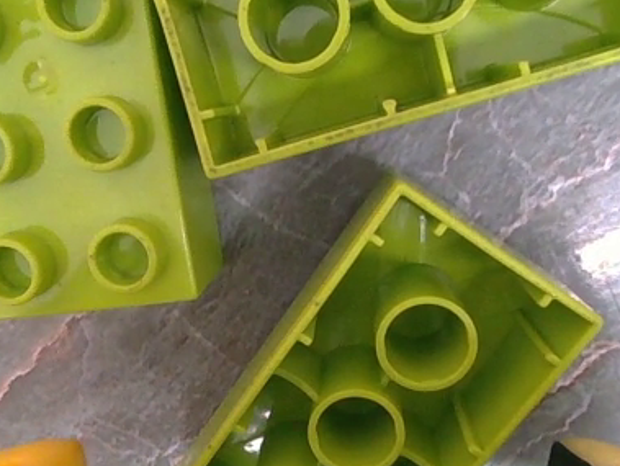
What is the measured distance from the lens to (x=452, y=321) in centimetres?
9.3

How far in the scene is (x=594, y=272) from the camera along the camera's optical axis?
10.2cm

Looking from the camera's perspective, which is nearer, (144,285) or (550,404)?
(144,285)

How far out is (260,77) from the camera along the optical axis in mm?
97

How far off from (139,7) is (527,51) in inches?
2.13

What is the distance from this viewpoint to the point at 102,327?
11.0 centimetres

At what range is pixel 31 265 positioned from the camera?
83 millimetres

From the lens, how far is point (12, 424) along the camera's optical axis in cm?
11.5

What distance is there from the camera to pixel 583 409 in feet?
0.35

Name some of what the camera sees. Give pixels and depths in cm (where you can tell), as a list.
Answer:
- upturned lime-green plastic brick (372, 416)
- studs-up green brick (44, 72): 8.1 cm

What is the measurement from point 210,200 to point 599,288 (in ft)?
0.21

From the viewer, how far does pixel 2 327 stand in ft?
0.36

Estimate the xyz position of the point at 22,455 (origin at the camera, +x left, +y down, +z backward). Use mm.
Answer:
(39, 30, -85)

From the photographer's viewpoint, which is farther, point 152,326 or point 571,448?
point 152,326

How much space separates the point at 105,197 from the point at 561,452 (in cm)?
7.0

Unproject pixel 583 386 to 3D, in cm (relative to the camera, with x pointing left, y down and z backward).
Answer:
(-4.5, 2.5, -10.6)

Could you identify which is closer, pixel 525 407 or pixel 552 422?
pixel 525 407

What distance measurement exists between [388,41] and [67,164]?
0.05 metres
